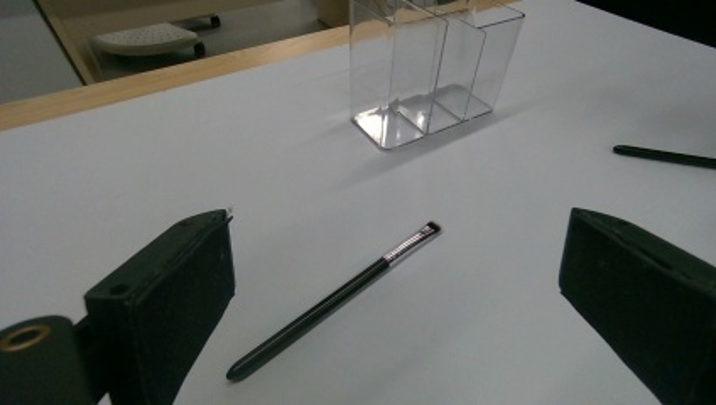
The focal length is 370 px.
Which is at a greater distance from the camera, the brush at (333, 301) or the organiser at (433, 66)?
I think the organiser.
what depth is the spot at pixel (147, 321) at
That's 6.1 cm.
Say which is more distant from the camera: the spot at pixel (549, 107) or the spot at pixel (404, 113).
The spot at pixel (549, 107) is farther.
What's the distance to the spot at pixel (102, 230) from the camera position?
I'd estimate 23.7 cm.
